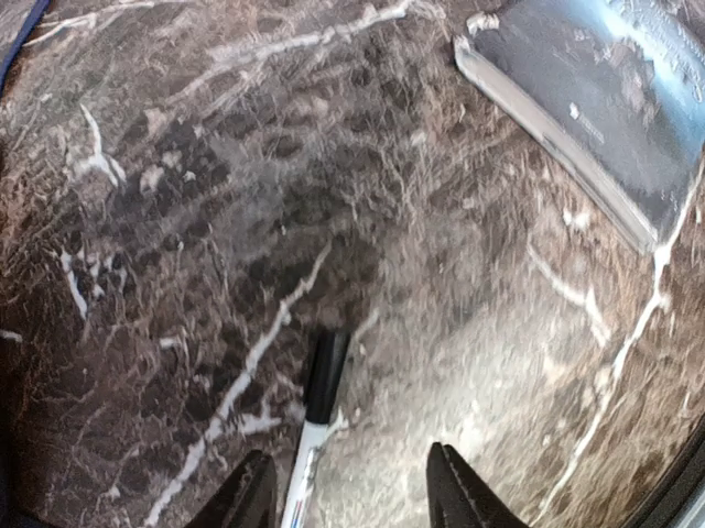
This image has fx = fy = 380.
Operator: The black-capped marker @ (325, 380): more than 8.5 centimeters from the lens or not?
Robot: Yes.
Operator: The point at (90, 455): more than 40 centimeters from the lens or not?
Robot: No.
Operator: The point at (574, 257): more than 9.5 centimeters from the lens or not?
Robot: Yes.
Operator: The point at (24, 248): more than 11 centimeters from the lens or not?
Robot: Yes.
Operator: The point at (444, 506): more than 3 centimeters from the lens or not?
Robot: Yes.
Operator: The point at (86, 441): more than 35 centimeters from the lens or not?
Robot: No.
